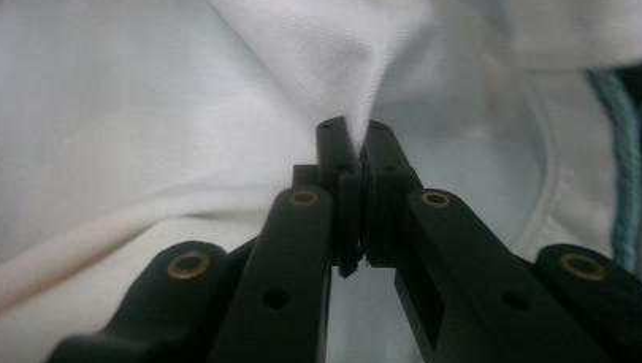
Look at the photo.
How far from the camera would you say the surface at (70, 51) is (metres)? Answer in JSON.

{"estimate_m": 0.170}

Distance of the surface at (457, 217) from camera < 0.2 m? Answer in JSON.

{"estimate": true}

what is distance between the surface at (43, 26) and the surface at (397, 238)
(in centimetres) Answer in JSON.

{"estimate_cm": 20.1}

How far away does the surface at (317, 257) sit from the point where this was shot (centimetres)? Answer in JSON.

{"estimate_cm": 6.3}

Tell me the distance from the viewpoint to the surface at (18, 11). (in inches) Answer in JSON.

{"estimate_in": 6.7}

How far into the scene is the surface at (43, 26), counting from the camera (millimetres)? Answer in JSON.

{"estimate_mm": 171}

